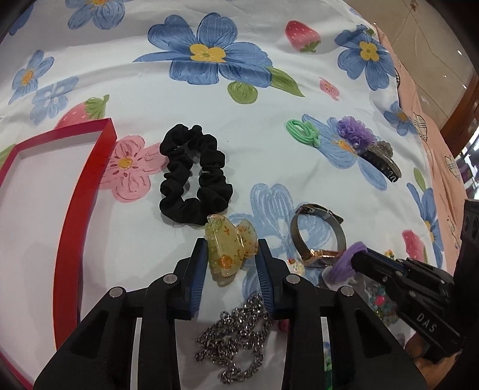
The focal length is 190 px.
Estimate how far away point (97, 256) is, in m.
0.109
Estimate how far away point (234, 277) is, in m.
0.125
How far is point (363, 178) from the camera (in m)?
0.204
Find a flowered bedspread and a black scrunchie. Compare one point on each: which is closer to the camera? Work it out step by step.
Flowered bedspread: pixel (233, 68), depth: about 27.3 cm
Black scrunchie: pixel (215, 193), depth: about 13.8 cm
Comparison: 13.8 < 27.3
Closer to the camera: black scrunchie
